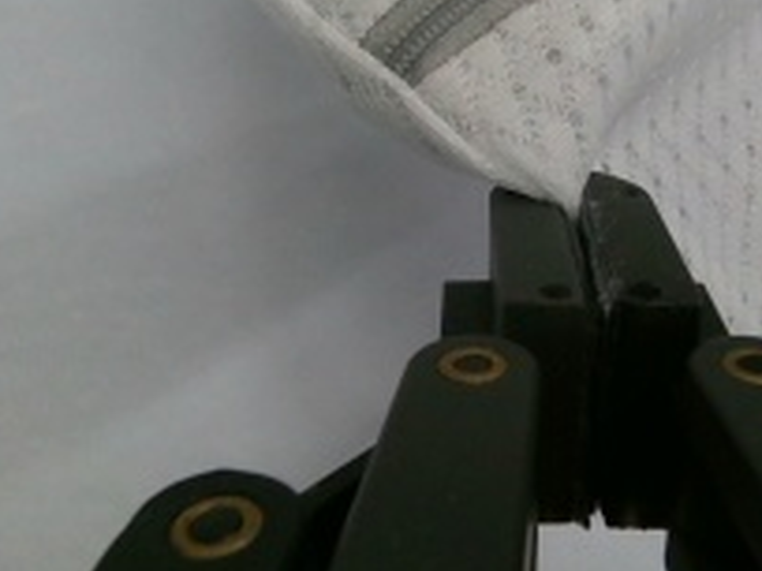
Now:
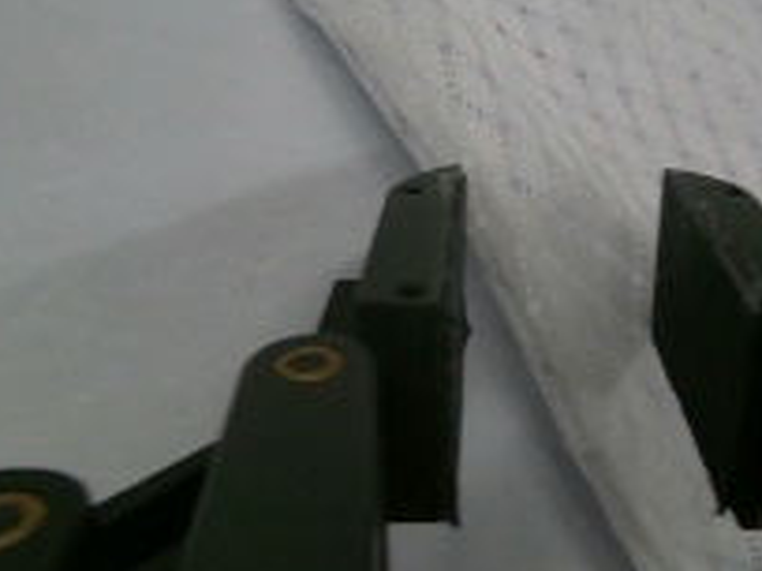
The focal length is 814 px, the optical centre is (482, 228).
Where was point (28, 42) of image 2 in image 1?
[123, 76]
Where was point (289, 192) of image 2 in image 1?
[327, 184]
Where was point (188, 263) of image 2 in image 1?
[261, 239]
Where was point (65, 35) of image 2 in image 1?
[150, 69]
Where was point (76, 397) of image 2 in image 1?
[195, 341]
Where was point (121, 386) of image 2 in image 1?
[225, 332]
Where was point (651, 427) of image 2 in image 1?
hidden
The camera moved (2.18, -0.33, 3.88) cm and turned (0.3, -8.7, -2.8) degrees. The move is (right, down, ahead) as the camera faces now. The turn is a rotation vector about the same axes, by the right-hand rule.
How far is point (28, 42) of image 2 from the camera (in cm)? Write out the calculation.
Match in image 1: (123, 76)
Lens distortion: small
Without the rotation = (123, 76) rotated by (-0.3, 8.7, 2.8) degrees = (270, 75)
Parallax in x = 270 - 28 = 242 px
Pixels from centre = 270 - 482 = -212 px
Depth = (focal length * move right - pixels from centre * move ahead) / parallax = (814 * 2.18 - (-212) * 3.88) / 242 = (1774.52 - (-822.56)) / 242 = 2597.08 / 242 = 10.7 cm
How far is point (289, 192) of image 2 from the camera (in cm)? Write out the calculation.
Match in image 1: (327, 184)
Lens distortion: small
Without the rotation = (327, 184) rotated by (-0.3, 8.7, 2.8) degrees = (455, 185)
Parallax in x = 455 - 289 = 166 px
Pixels from centre = 455 - 482 = -27 px
Depth = (focal length * move right - pixels from centre * move ahead) / parallax = (814 * 2.18 - (-27) * 3.88) / 166 = (1774.52 - (-104.76)) / 166 = 1879.28 / 166 = 11.3 cm
